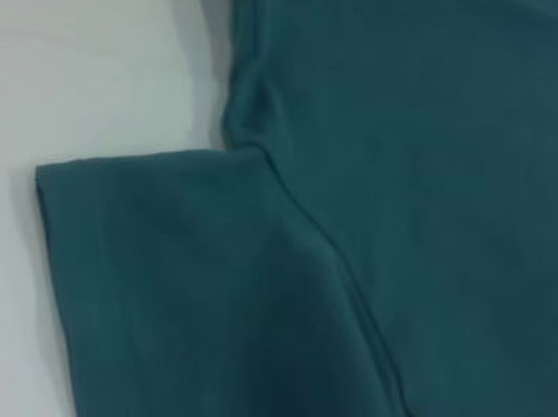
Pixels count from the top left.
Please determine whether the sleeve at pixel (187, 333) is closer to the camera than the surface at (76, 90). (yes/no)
yes
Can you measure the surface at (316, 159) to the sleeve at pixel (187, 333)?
I get 104 mm.
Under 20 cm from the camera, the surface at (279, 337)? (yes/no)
no
